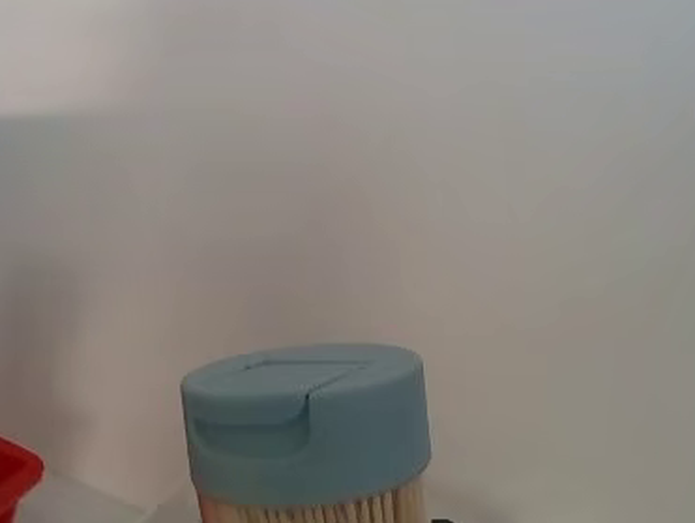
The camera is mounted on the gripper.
Q: If I'm looking through this camera, how far away is the spot at pixel [315, 499]? (in centimeters)
A: 12.6 cm
Q: I'm trying to figure out how much farther back the spot at pixel [561, 60] is than the jar at [311, 514]. Any idea? (in centimeters)
A: 26.8 cm
Q: What's the camera depth reading for the spot at pixel [437, 366]? (in centimeters)
A: 43.9 cm
Q: Could you work out the distance between the spot at pixel [44, 38] and the jar at [311, 514]? (in centimeters)
A: 41.1 cm
Q: Estimate how far from the lens the spot at pixel [44, 38] is. (in centimeters)
A: 45.0 cm
Q: If I'm looking through this camera, how far away is the spot at pixel [163, 490]? (in centimeters)
A: 49.0 cm
Q: What distance separates the spot at pixel [158, 0] from the camera? (in centimeters)
A: 43.3 cm
